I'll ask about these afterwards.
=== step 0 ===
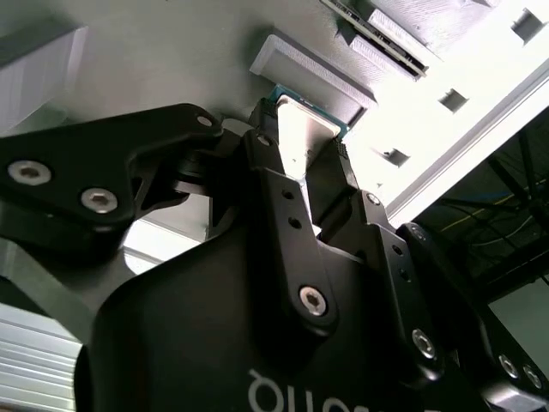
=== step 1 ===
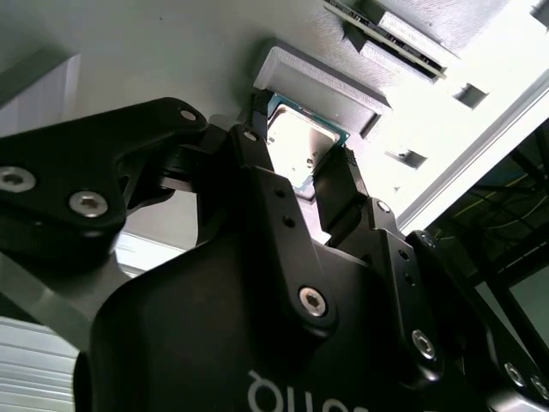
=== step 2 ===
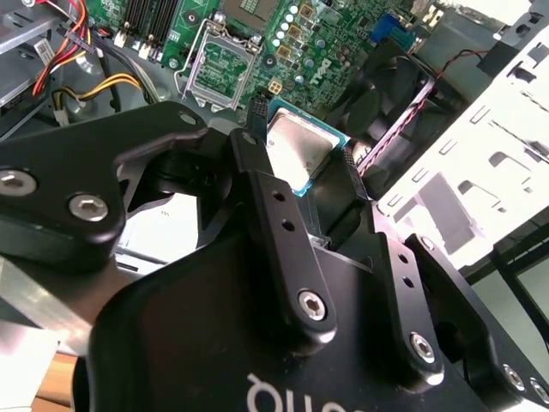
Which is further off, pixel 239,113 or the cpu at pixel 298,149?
Pixel 239,113.
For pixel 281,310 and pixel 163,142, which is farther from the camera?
Pixel 163,142.
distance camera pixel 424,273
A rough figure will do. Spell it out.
Twelve centimetres.
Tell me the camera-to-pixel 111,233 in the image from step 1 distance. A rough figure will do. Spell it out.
Six centimetres.
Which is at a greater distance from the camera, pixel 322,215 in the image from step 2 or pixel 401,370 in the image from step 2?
Pixel 322,215 in the image from step 2.
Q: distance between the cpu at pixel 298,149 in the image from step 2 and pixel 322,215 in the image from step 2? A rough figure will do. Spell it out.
Three centimetres.
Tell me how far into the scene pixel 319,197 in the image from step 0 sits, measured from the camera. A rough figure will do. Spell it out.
Fifteen centimetres.
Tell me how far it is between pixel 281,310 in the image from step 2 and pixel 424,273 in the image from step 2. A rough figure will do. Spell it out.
Eight centimetres.
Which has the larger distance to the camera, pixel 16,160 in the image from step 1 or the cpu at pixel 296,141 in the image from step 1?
The cpu at pixel 296,141 in the image from step 1.
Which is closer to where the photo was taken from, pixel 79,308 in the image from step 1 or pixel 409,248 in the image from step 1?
Pixel 79,308 in the image from step 1.
